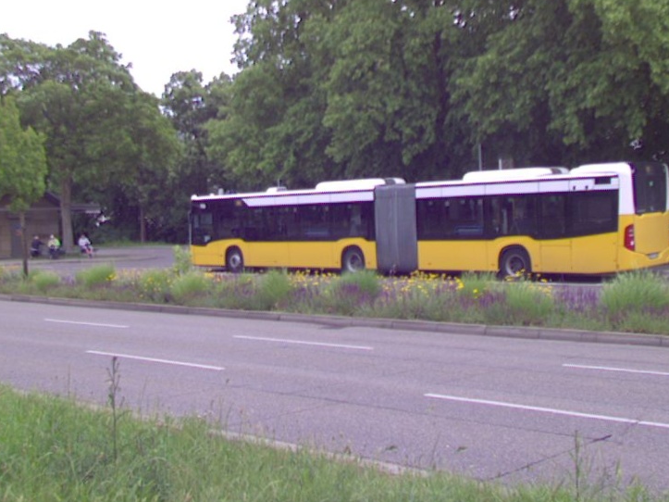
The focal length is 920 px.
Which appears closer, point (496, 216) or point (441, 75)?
point (496, 216)

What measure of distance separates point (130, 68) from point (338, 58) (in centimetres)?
2137

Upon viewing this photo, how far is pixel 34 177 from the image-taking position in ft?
94.9

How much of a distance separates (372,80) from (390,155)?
3514 millimetres

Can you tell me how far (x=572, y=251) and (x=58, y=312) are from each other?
13.4 m

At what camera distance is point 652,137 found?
28.6 metres

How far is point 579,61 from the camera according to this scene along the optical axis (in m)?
27.3

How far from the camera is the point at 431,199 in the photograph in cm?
2755

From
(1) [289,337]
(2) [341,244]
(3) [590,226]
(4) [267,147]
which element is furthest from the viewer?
(4) [267,147]

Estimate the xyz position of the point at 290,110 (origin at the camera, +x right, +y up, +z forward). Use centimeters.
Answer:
(-185, 556, 3763)

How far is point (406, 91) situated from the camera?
32835mm

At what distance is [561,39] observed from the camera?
2794 cm

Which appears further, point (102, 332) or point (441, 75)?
point (441, 75)

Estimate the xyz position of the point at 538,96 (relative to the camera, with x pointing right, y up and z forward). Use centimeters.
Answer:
(604, 445, 2775)

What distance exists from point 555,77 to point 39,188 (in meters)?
15.9

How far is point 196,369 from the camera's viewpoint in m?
11.1

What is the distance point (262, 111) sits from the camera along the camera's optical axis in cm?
3910

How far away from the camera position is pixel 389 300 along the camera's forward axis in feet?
57.3

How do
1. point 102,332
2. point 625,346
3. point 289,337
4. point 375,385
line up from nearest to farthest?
point 375,385, point 625,346, point 289,337, point 102,332

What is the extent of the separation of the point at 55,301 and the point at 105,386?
15.9 metres

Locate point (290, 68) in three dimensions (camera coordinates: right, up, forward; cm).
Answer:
(-185, 731, 3780)

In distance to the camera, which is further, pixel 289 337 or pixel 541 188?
pixel 541 188

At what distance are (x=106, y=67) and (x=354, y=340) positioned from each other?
3915 centimetres
